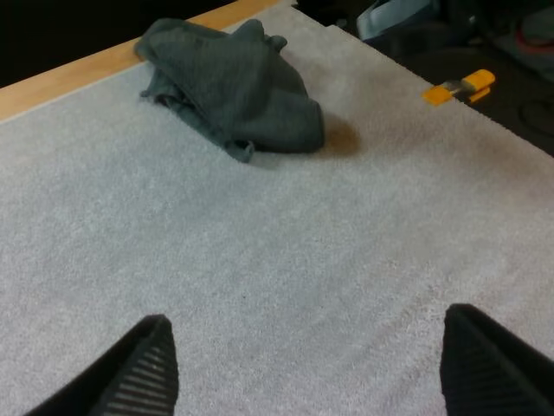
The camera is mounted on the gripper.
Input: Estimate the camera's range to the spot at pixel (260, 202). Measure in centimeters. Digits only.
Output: 54.6
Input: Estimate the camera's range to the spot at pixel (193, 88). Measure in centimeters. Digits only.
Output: 60.7
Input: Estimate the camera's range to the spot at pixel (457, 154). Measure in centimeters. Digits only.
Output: 62.9
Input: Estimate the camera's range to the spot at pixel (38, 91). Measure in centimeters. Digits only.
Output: 61.6
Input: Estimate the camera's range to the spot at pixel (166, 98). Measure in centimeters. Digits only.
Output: 62.0
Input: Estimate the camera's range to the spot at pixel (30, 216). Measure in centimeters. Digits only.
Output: 50.0
